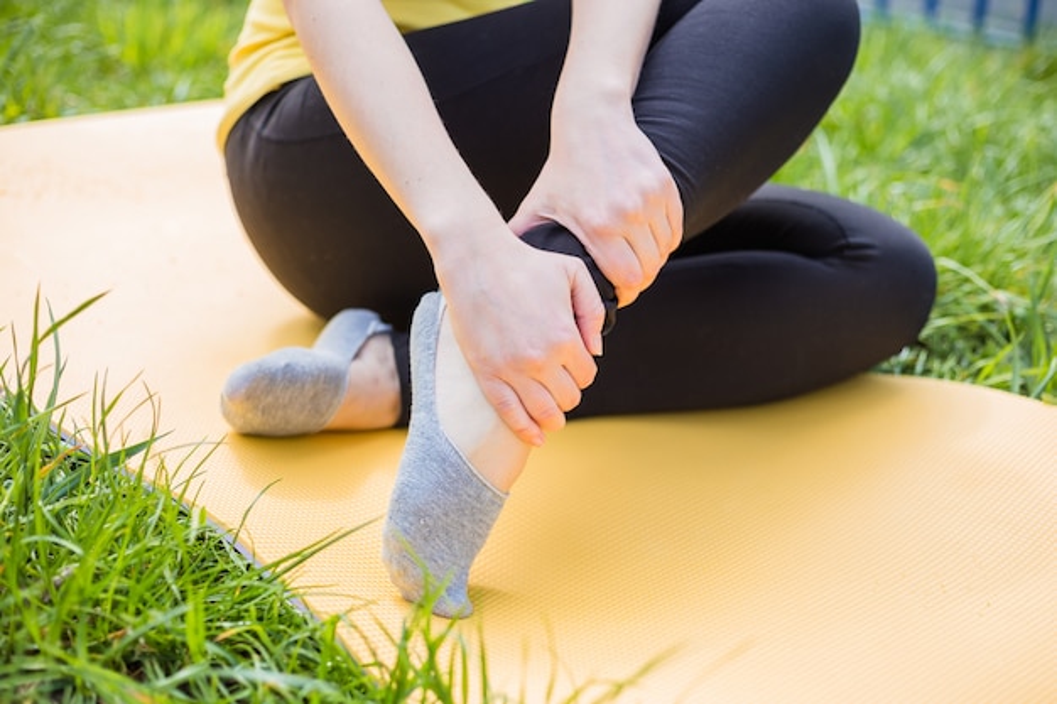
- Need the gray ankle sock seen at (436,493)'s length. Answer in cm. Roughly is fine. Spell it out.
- Twenty-one centimetres
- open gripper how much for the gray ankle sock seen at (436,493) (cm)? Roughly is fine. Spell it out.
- Seven centimetres
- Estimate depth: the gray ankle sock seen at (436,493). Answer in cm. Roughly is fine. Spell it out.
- One hundred twenty-eight centimetres
